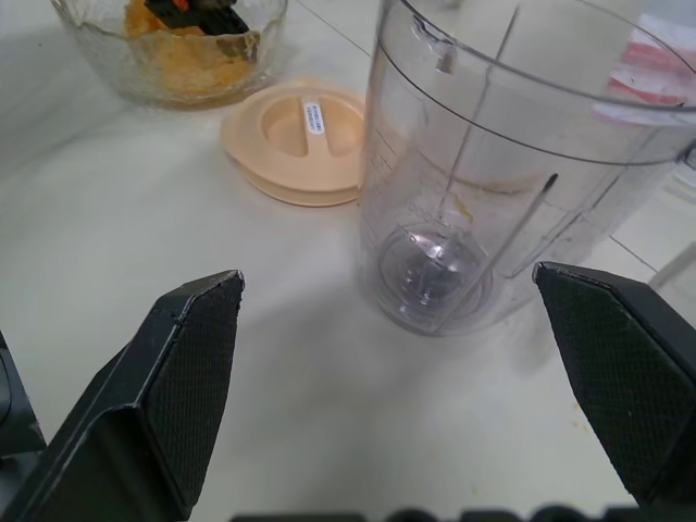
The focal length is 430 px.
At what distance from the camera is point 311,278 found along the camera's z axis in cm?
26.1

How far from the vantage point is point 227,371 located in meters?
0.089

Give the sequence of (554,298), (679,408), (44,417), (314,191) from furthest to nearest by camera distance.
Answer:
(314,191) → (44,417) → (554,298) → (679,408)

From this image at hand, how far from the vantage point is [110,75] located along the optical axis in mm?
313

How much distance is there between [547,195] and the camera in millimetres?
121

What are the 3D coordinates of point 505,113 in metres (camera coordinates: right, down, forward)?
(0.041, -0.037, 0.108)

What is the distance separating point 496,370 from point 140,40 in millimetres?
298

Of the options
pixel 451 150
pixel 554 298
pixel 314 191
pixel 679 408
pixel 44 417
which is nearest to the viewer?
pixel 679 408

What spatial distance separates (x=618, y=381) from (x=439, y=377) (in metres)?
0.166

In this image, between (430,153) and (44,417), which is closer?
(430,153)

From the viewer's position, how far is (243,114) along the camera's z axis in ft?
1.014

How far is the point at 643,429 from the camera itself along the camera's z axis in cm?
6.6

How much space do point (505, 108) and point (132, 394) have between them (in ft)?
0.331

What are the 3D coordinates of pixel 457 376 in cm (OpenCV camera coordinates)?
(6.2, 6.4, 23.4)

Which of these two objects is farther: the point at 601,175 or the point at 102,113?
the point at 102,113

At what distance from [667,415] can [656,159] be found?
0.072 m

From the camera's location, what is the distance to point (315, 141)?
29.5cm

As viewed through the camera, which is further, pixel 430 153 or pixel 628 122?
pixel 430 153

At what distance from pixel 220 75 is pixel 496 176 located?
10.51 inches

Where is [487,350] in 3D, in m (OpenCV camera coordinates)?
(0.083, 0.052, 0.246)

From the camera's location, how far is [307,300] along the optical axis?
0.251 m

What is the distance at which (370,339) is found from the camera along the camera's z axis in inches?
9.48

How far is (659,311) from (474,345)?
18.5 centimetres
